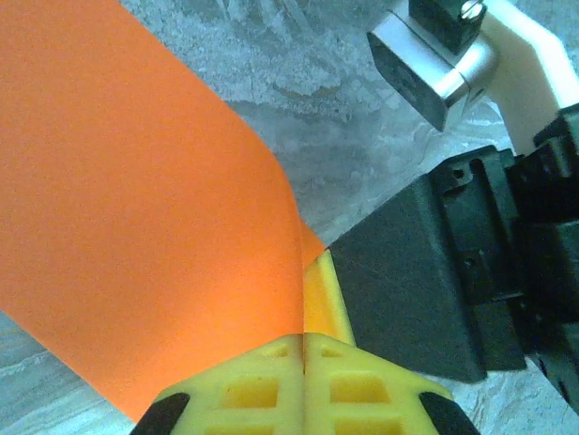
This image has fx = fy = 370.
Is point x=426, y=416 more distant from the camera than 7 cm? no
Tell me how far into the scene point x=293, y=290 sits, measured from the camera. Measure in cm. It's about 15.6 cm away.
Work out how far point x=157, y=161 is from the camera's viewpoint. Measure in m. The depth is 0.140 m.
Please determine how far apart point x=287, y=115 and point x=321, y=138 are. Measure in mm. Best guess: 20 mm.
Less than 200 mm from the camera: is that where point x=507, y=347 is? yes
